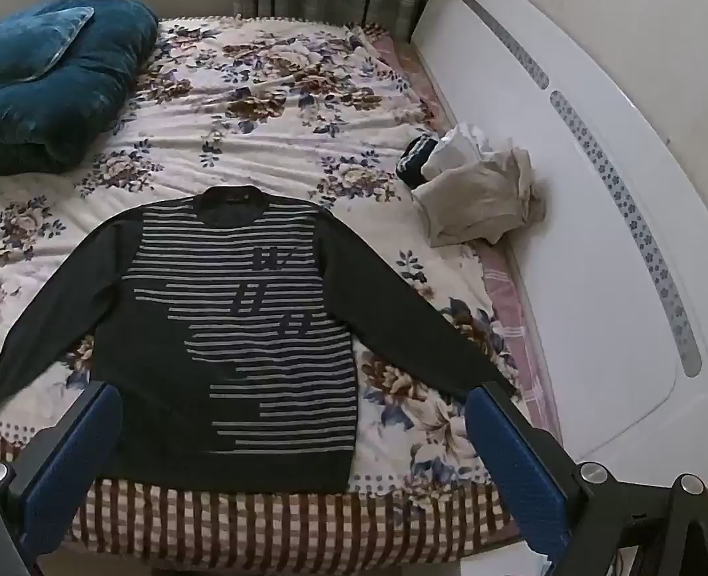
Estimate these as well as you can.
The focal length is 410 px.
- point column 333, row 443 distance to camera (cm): 58
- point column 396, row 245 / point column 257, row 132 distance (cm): 43
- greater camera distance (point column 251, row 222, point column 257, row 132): point column 257, row 132
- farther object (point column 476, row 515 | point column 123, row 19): point column 123, row 19
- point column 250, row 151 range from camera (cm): 85
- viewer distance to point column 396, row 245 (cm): 80
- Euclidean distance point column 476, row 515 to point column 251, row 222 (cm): 66
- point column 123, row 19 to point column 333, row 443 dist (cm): 113
